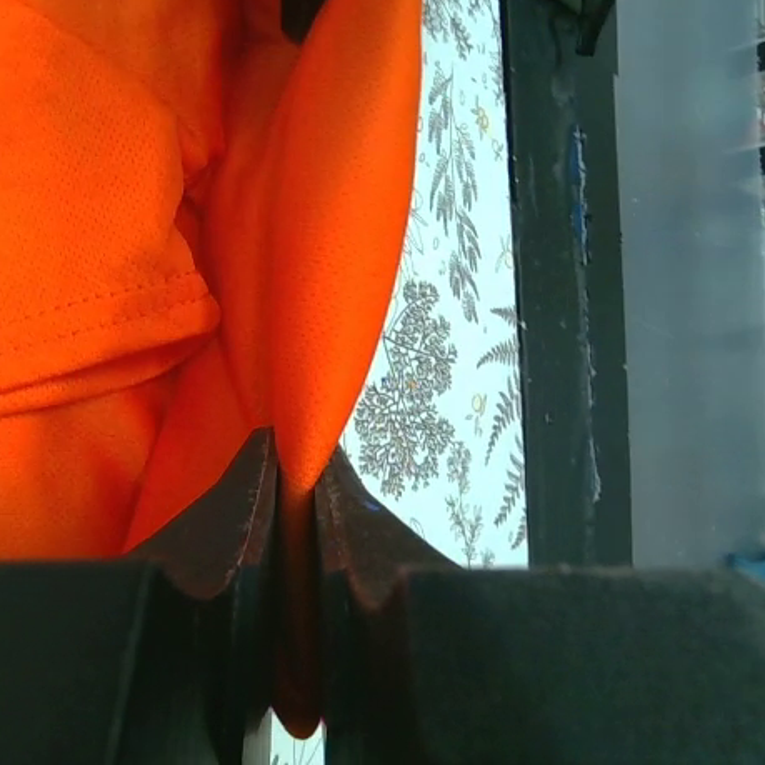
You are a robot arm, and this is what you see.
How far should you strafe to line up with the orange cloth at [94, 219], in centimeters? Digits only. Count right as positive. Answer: -4.5
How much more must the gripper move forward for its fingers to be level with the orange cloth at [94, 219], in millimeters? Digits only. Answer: 37
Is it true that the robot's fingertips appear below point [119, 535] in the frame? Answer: no
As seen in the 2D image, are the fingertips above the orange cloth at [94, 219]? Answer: no
